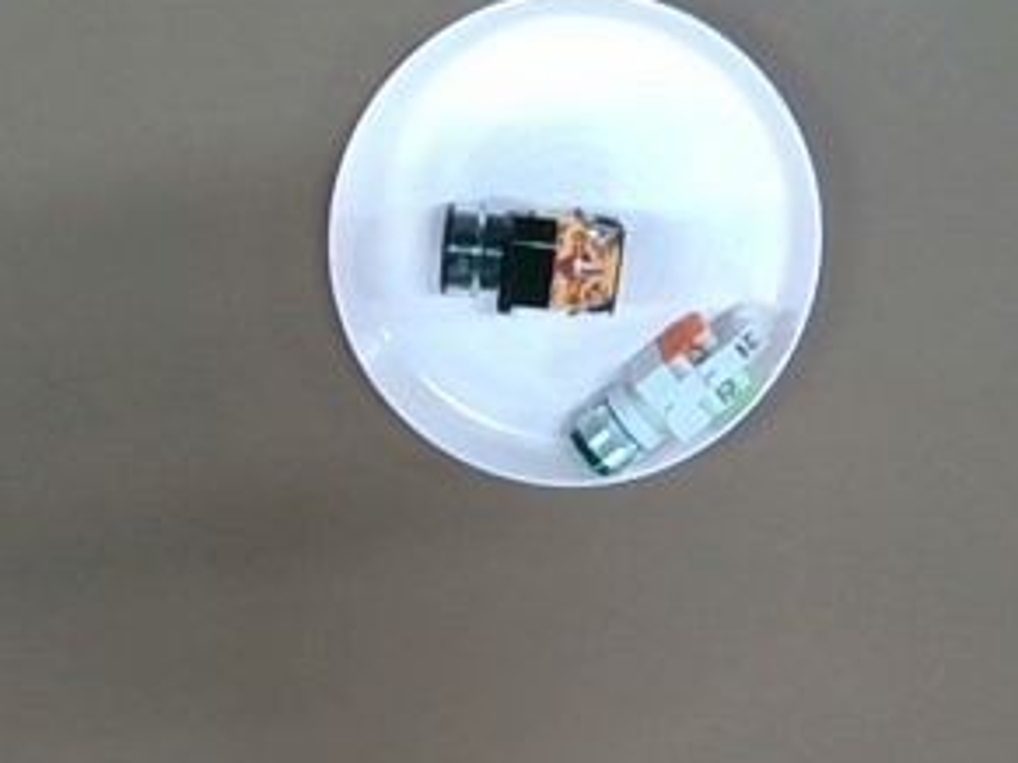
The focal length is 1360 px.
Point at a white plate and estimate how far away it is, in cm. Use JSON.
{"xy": [561, 99], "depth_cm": 49.9}
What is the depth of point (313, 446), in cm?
55.8
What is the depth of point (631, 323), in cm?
53.2
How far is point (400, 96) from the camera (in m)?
0.493
